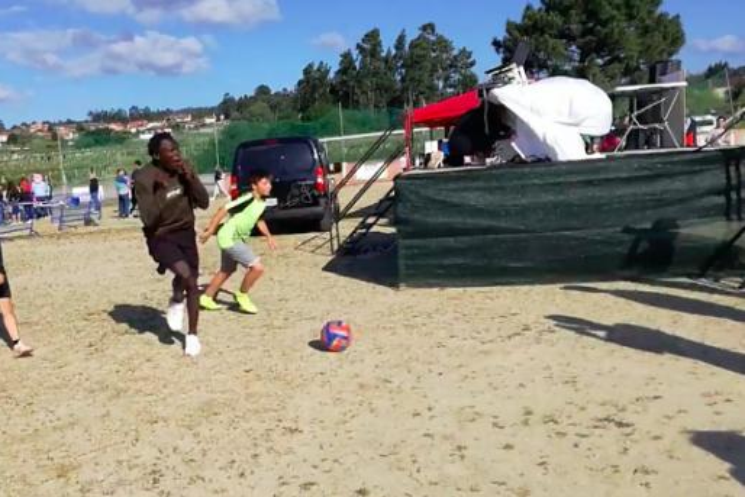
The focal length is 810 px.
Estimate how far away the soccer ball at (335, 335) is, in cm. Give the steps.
Edge pixels: (320, 335), (352, 335)
Physical span ≈ 27.0 cm
Span in pixels = 352 - 320 = 32 px
Depth = focal length × physical span / span in pixels = 810 × 27.0 / 32 = 683.4 cm
